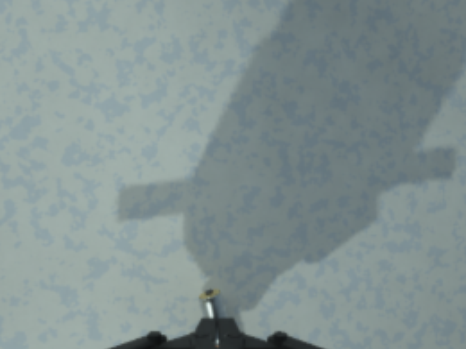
Aiming the tool tip at the surface at 362,77 without moving forward requires 6.9 centimetres right and 11.5 centimetres up.
To line up with the surface at 438,81, the gripper must shift right.
The photo places the surface at 438,81 at a depth of 19.1 centimetres.
From where the picture was taken, the surface at 362,77 is about 18.4 centimetres away.
